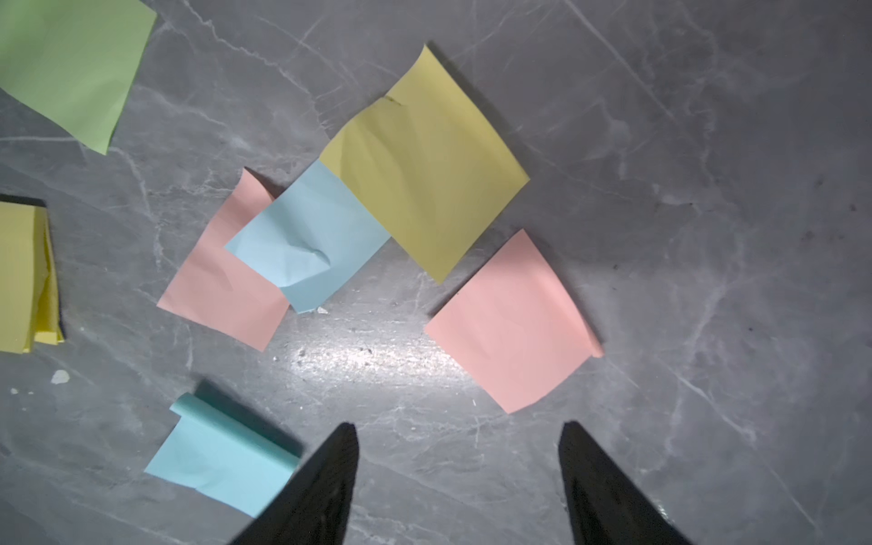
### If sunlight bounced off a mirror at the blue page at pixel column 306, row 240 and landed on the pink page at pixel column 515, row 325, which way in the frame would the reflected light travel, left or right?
Right.

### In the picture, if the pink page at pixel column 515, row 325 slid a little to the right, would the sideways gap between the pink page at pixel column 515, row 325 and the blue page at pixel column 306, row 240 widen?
Yes.

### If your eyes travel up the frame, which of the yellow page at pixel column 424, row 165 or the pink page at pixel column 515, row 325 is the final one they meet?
The yellow page.

